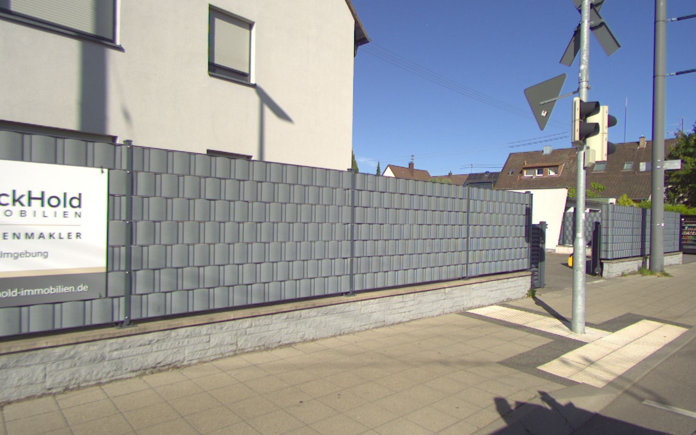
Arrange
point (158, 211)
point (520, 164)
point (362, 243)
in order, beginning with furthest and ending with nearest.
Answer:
point (520, 164) → point (362, 243) → point (158, 211)

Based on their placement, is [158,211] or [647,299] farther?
[647,299]

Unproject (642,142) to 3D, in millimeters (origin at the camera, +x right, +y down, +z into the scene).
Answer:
(32560, -8042, 48718)

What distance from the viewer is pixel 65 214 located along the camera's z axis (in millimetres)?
3334

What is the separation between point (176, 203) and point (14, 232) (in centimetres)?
117

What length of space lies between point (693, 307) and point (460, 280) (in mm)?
4735

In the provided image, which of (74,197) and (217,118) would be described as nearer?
(74,197)

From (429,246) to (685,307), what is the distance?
5.38 m

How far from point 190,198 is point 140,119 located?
5.13 meters

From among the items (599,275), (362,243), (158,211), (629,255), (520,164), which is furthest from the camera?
(520,164)

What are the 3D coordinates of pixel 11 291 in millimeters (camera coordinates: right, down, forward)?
(-2370, 498, 3081)

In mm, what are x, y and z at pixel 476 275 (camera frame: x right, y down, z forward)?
(2109, 920, 7210)

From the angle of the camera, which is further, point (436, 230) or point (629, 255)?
point (629, 255)

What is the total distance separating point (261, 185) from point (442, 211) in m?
3.07

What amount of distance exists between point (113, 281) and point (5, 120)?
520 cm

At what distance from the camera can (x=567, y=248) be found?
766 inches

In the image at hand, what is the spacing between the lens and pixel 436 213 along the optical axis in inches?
252

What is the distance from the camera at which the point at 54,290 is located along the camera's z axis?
10.7ft

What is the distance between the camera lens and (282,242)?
4643 millimetres

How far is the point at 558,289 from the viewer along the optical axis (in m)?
8.99

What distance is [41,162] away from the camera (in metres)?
3.24

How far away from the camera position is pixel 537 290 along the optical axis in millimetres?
8302

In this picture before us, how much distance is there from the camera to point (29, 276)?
10.3ft
